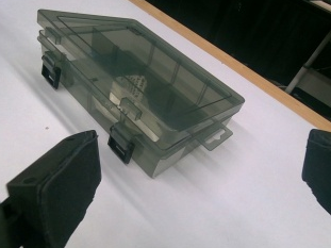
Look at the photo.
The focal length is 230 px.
Estimate the distance between the camera and the surface at 303,60.
178.6 cm
Give me the depth of the surface at 307,194.
24.1 cm
Can you tell how far the surface at 144,112 is from the camera?
17.6 cm
